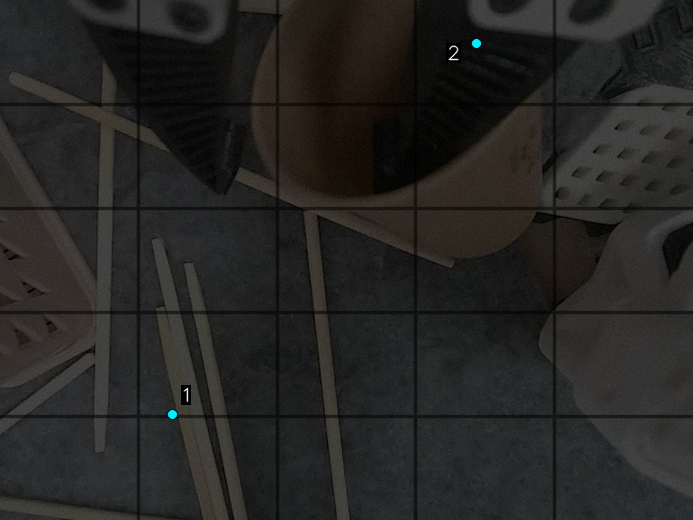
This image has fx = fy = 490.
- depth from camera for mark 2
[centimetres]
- approx. 8.1 cm
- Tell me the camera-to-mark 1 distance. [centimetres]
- approx. 22.4 cm
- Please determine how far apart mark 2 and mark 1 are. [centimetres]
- approx. 20.3 cm
